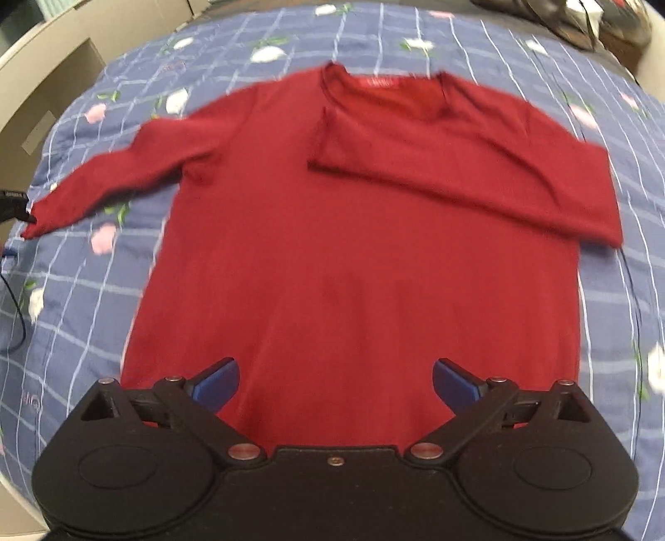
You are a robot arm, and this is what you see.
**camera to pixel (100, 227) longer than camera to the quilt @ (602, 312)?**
yes

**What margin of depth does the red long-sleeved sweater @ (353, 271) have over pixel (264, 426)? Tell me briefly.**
Estimated 4.1 cm.

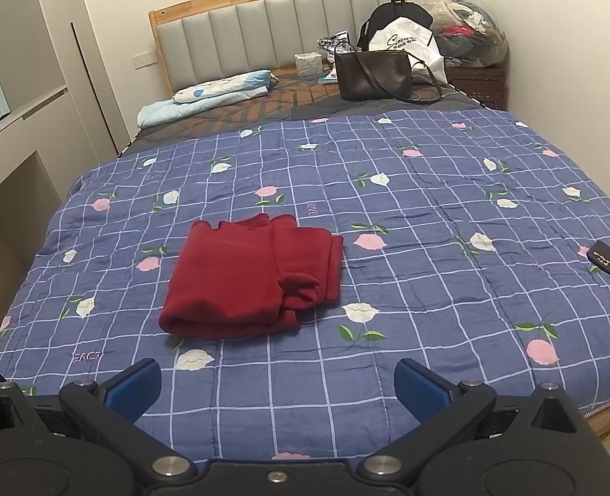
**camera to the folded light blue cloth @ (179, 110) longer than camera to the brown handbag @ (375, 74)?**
yes

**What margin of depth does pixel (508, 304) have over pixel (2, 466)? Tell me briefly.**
Estimated 45.4 cm.

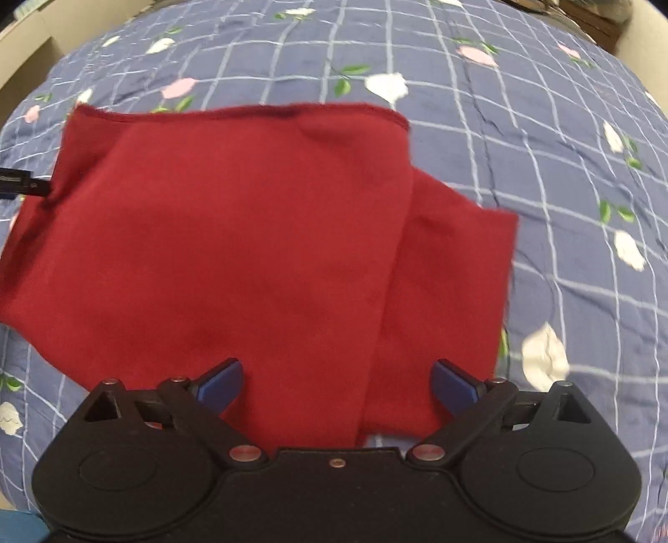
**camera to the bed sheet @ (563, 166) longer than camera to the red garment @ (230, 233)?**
yes

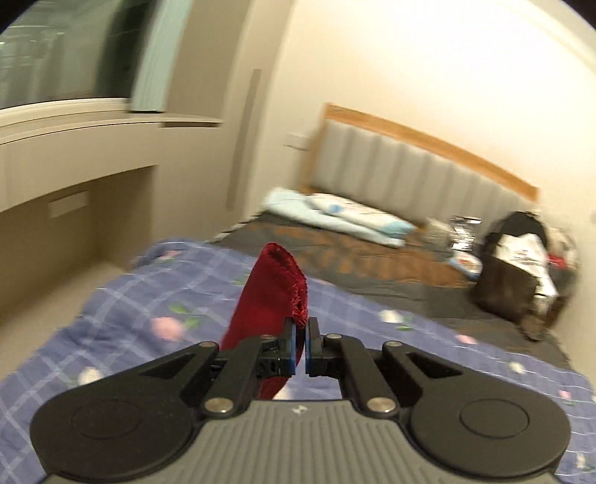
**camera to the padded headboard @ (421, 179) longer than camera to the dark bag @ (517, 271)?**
yes

